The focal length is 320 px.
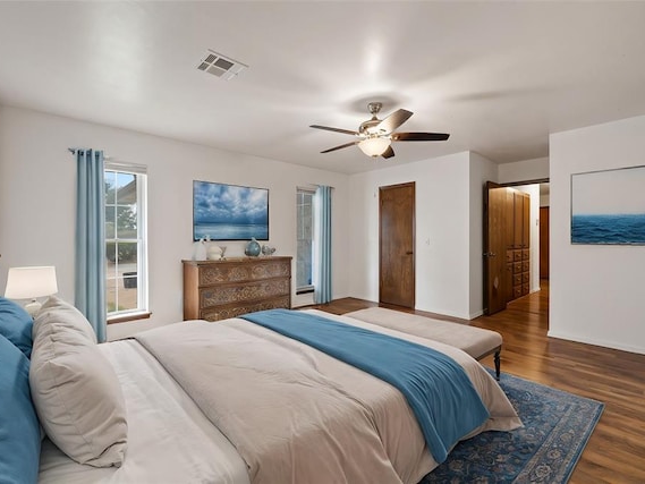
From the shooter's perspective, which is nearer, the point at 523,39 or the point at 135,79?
the point at 523,39

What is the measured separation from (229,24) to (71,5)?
87cm

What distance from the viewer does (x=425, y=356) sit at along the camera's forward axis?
190cm

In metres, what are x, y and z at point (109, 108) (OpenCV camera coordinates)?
(-2.16, -1.36, 3.23)

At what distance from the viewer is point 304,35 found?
211 cm

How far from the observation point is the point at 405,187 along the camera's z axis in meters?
5.85

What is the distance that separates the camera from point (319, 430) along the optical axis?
1.24 meters

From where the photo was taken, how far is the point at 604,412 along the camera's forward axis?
2400 millimetres

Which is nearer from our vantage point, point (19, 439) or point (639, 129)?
point (19, 439)

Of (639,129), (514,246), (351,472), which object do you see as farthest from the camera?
(514,246)

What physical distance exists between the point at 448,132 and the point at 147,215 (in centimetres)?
394

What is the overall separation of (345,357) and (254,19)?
2.10 meters

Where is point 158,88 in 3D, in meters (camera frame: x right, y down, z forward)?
(-1.45, -1.35, 2.82)

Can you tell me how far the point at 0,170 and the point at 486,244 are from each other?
20.7ft

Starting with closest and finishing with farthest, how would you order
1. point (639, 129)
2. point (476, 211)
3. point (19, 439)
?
point (19, 439), point (639, 129), point (476, 211)

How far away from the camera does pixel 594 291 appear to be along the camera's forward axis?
154 inches

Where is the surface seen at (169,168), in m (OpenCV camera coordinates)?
(-2.04, -0.98, 4.25)

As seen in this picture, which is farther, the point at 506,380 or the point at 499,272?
the point at 499,272

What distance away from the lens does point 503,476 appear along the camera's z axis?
1759 millimetres

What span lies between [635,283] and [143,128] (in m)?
5.94

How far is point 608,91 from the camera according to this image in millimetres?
2951

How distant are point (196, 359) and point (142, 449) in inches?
26.2

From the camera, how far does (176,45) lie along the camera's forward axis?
2206mm
